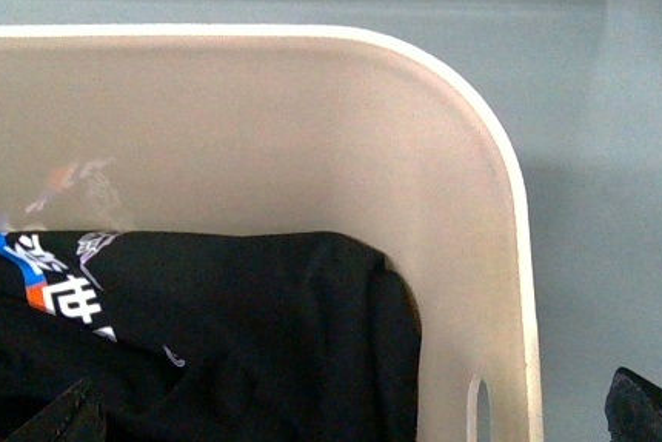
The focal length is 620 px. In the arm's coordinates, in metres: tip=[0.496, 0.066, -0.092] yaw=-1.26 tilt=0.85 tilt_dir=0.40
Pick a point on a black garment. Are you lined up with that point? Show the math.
Black garment: at (256, 376)
Where the gripper would land if lowered vertically: (347, 430)
Offset right in the image ≈ -0.041 m
Offset up in the image ≈ 0.025 m
Image right, in the arm's axes = (cos(yaw), sin(yaw)) = (cos(-1.26), sin(-1.26)) = (0.306, -0.952)
Image up, in the arm's axes = (-sin(yaw), cos(yaw)) = (0.952, 0.306)
Move = offset right × image right + offset up × image up = -0.041 × (0.306, -0.952) + 0.025 × (0.952, 0.306) = (0.011, 0.047) m
New position = tip + move = (0.496, 0.066) + (0.011, 0.047) = (0.507, 0.113) m
Length of the move = √(0.011² + 0.047²) = 0.048 m
Lined up (within 0.02 m)? 0.048 ≥ 0.02, so no
